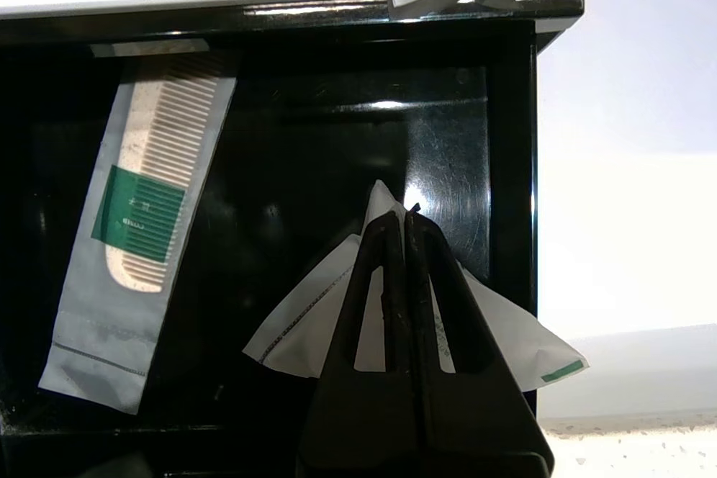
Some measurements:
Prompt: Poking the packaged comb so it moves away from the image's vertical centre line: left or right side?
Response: right

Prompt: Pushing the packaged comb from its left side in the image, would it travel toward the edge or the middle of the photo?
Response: the middle

